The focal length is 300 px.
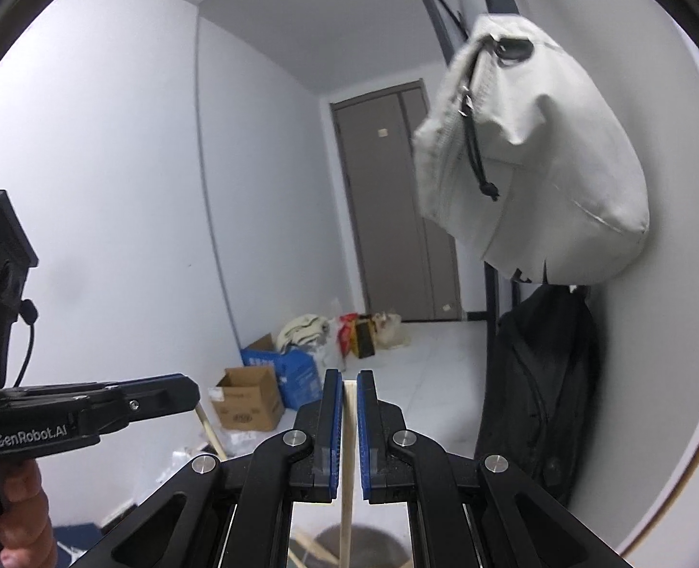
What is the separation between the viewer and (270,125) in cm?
171.1

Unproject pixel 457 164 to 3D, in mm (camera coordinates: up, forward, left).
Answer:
(92, 203, -82)

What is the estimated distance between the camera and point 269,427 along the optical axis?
42.57 inches

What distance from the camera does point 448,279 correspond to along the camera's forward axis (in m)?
2.330

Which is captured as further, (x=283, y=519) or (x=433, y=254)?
(x=433, y=254)

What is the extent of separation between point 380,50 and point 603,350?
275.7 cm

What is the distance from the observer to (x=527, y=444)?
0.256 meters

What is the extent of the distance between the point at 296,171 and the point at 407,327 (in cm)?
148.7

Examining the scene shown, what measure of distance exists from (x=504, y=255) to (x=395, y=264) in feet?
7.423

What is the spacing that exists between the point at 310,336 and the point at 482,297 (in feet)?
4.883

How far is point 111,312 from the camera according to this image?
802 millimetres

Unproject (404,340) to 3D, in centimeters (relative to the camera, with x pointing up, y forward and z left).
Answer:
(-40.2, 206.7, -39.6)

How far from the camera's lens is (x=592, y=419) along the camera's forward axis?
0.847 ft

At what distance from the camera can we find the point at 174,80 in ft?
3.282

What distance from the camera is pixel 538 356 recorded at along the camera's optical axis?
0.937 feet

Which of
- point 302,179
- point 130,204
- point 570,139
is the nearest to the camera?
point 570,139

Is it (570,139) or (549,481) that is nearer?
(570,139)
